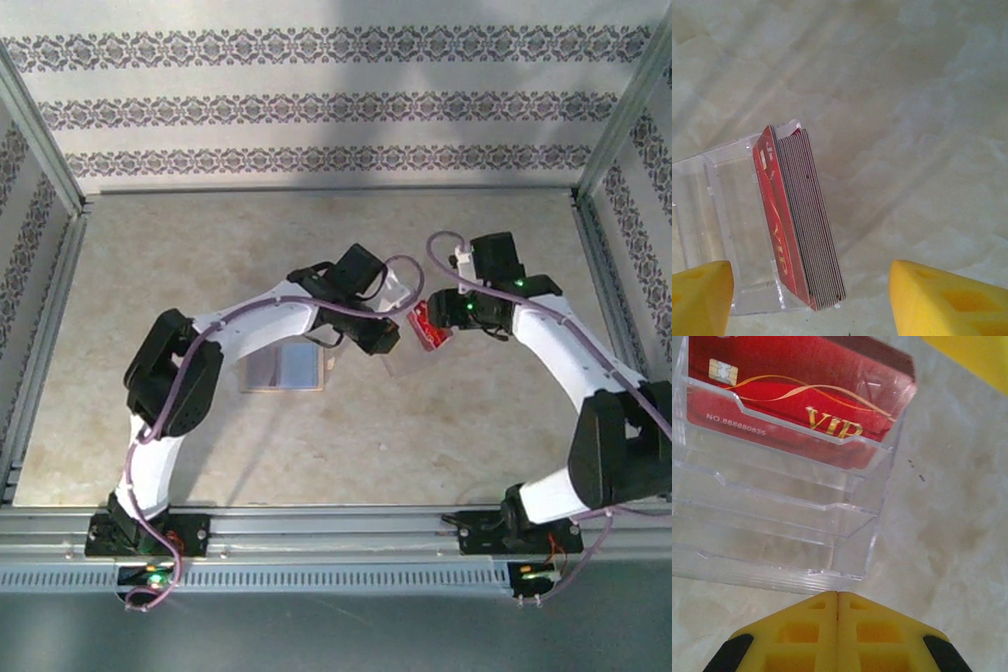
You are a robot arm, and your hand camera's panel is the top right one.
<question>lateral offset of the credit cards at (795, 217) from the gripper fingers?</question>
<answer>left by 0.7 centimeters</answer>
<question>How far forward, along the gripper's axis, is the credit cards at (795, 217) from the tips of the jaws?</question>
<answer>around 4.0 centimeters</answer>
